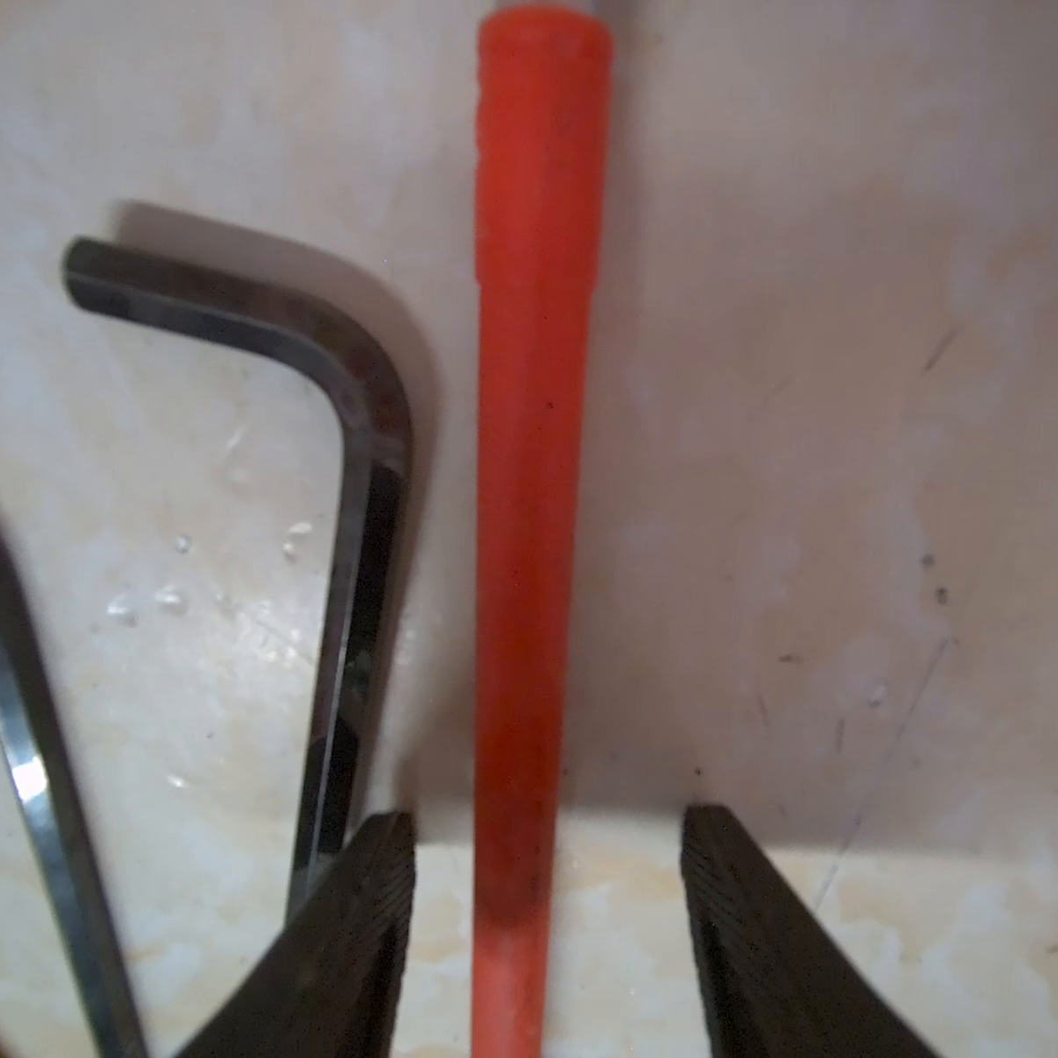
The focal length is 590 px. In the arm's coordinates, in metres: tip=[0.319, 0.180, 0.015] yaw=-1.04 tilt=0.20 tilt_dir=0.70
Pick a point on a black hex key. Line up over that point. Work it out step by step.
Black hex key: at (366, 549)
Spot straight below the gripper: (538, 862)
Error right in the picture ≈ -0.025 m
Error up in the picture ≈ 0.047 m
Picture right, in the arm's axes = (cos(yaw), sin(yaw)) = (cos(-1.04), sin(-1.04)) = (0.506, -0.862)
Picture up, in the arm's axes = (-sin(yaw), cos(yaw)) = (0.862, 0.506)
Move = error right × picture right + error up × picture up = -0.025 × (0.506, -0.862) + 0.047 × (0.862, 0.506) = (0.028, 0.045) m
New position = tip + move = (0.319, 0.180) + (0.028, 0.045) = (0.347, 0.225) m
Distance to move = √(0.028² + 0.045²) = 0.053 m
Lined up already (within 0.02 m)? 0.053 ≥ 0.02, so no
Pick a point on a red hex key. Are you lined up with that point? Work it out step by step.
Red hex key: at (536, 459)
Spot straight below the gripper: (538, 862)
Error right in the picture ≈ -0.001 m
Error up in the picture ≈ 0.062 m
Picture right, in the arm's axes = (cos(yaw), sin(yaw)) = (cos(-1.04), sin(-1.04)) = (0.506, -0.862)
Picture up, in the arm's axes = (-sin(yaw), cos(yaw)) = (0.862, 0.506)
Move = error right × picture right + error up × picture up = -0.001 × (0.506, -0.862) + 0.062 × (0.862, 0.506) = (0.053, 0.032) m
New position = tip + move = (0.319, 0.180) + (0.053, 0.032) = (0.372, 0.212) m
Distance to move = √(0.053² + 0.032²) = 0.062 m
Lined up (within 0.02 m)? 0.062 ≥ 0.02, so no
